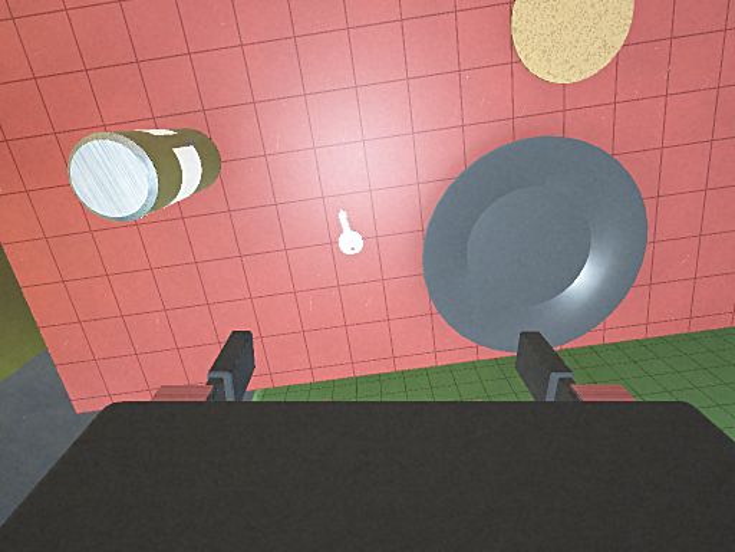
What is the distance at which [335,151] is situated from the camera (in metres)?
0.382

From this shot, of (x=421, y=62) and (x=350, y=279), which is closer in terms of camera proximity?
(x=421, y=62)

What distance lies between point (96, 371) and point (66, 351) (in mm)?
35

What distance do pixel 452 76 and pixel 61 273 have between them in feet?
1.326

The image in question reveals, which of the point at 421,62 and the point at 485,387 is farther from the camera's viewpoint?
the point at 485,387

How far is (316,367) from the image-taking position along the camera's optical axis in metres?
0.455

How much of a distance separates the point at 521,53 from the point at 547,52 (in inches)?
0.83

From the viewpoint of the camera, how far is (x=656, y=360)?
99.1 centimetres

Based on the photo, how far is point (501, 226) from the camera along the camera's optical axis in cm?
40.3

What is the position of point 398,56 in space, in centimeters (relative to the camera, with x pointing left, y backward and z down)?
(-2.5, -35.8, -18.0)

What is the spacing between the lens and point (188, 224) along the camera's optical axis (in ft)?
1.319

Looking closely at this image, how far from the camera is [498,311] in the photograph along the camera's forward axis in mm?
429

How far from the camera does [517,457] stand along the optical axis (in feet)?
0.257

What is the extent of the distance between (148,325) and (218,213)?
0.141 meters

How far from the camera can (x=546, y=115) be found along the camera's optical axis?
0.375 metres

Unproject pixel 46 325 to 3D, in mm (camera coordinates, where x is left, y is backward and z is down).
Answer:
(321, -434, 50)

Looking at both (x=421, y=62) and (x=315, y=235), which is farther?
(x=315, y=235)

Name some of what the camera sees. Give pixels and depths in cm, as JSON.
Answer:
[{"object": "plate", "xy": [534, 242], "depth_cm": 40.9}, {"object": "coaster", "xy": [569, 36], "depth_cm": 35.1}, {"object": "can", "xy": [141, 170], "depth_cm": 25.5}, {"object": "key", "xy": [349, 236], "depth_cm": 40.4}]
